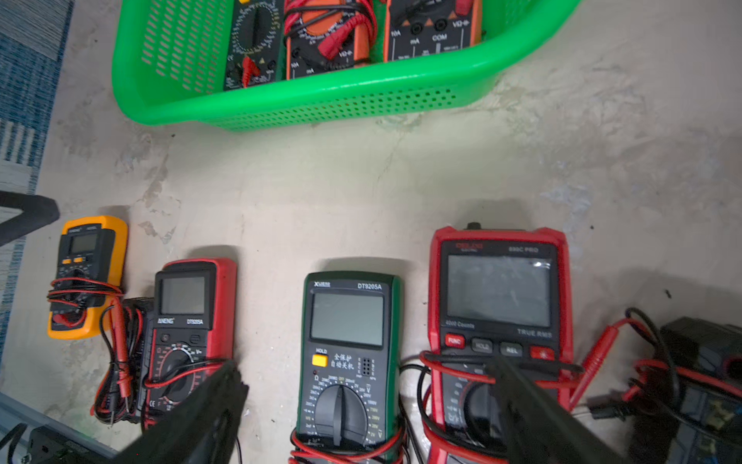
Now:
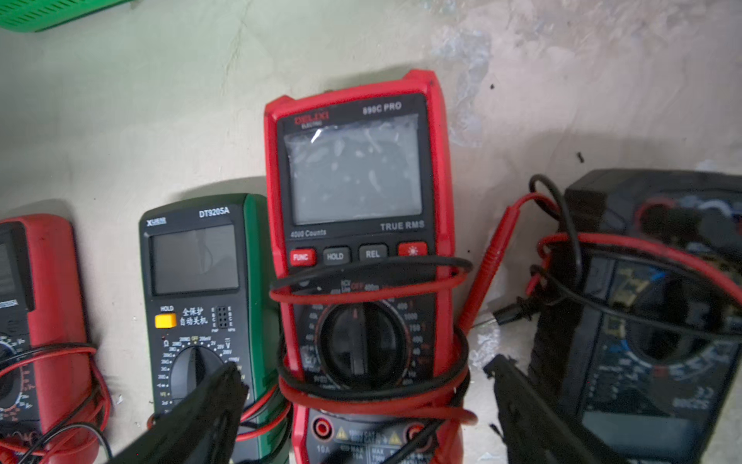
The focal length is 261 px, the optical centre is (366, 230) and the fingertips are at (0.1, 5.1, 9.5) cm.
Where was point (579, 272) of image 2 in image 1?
[676, 396]
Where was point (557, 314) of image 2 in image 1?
[655, 423]
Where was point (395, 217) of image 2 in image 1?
[528, 326]
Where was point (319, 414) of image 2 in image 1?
[454, 460]
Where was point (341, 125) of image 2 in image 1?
[491, 255]
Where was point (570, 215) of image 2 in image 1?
[669, 351]
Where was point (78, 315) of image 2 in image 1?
[230, 337]
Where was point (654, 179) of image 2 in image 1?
[736, 340]
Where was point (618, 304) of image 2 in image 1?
[710, 427]
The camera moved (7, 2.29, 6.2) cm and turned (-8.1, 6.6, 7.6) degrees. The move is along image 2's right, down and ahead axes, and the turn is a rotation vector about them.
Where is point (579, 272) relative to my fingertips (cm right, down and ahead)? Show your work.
Same point in image 1: (676, 396)
Lens distortion: small
Corrected for the turn = (676, 396) rotated by (8.1, -6.6, -7.6) degrees = (610, 301)
Parallax in x = 610 - 579 = 31 px
Pixels from centre = 610 - 366 = 244 px
Depth = (focal length · move right - pixels from centre · move ahead) / parallax = (261 · 7 - 244 · 6.2) / 31 = (1827 - 1512.8) / 31 = 314.2 / 31 = 10.1 cm
Right of the camera = (x - centre x) · depth / focal length = (579 - 366) · 10.1 / 261 = 8.2 cm
Down from the camera = (y - centre y) · depth / focal length = (272 - 230) · 10.1 / 261 = 1.6 cm
From the fingertips = (right, down, depth) - fingertips = (8.2, 1.6, 10.1) - (0.1, 5.1, 9.5) = (8.1, -3.5, 0.6) cm
Would closing now pinch that exact spot? no
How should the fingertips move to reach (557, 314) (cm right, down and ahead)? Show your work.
Same point in image 1: (655, 423)
Lens distortion: small
Corrected for the turn = (655, 423) rotated by (8.1, -6.6, -7.6) degrees = (594, 325)
Parallax in x = 594 - 557 = 37 px
Pixels from centre = 594 - 366 = 228 px
Depth = (focal length · move right - pixels from centre · move ahead) / parallax = (261 · 7 - 228 · 6.2) / 37 = (1827 - 1413.6) / 37 = 413.4 / 37 = 11.2 cm
Right of the camera ≈ 8.3 cm
Down from the camera ≈ 3.4 cm
From the fingertips = (right, down, depth) - fingertips = (8.3, 3.4, 11.2) - (0.1, 5.1, 9.5) = (8.2, -1.7, 1.7) cm
Would closing now pinch that exact spot? no
